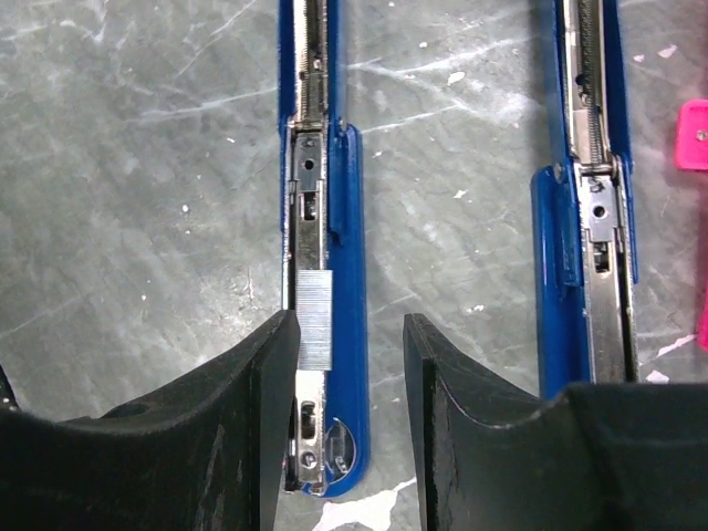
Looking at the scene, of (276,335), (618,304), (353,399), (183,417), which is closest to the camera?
(183,417)

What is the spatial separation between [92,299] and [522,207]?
0.641 feet

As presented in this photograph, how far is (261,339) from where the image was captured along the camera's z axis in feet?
0.387

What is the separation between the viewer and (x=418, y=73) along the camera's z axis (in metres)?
0.200

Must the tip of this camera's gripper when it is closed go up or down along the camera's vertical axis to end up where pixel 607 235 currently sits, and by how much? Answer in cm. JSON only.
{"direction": "up", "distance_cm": 2.8}

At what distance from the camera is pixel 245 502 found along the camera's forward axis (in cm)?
8.7

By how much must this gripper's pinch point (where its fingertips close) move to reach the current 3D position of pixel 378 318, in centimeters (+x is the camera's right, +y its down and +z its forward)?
(1.1, 0.4, 5.1)

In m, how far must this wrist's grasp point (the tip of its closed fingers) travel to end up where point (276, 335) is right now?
0.034

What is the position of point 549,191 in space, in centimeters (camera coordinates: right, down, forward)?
(7.5, -2.8, 18.1)

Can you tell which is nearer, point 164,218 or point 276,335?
point 276,335

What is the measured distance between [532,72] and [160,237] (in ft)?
0.574

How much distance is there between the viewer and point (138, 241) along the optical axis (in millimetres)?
221

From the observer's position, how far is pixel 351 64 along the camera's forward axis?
0.205 meters

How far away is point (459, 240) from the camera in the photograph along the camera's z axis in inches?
7.68

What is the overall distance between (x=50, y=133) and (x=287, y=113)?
13.0 cm

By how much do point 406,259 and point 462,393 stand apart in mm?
121

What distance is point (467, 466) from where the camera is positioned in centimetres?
5.6

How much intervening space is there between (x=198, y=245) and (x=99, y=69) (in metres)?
0.098

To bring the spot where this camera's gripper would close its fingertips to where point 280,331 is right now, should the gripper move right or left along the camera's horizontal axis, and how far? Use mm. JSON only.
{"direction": "left", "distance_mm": 18}

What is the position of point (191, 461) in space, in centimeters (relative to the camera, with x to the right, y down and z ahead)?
(-2.1, 2.5, 6.2)

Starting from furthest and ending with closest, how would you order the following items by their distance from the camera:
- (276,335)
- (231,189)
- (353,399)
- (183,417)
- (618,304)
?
(231,189) > (353,399) > (618,304) > (276,335) > (183,417)

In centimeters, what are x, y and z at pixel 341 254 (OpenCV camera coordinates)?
(-0.5, -0.4, 19.4)

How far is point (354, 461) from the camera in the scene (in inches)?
7.50

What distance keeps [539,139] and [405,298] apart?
0.084 m

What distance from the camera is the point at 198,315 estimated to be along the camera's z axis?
0.214 m

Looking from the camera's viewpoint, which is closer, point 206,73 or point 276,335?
point 276,335
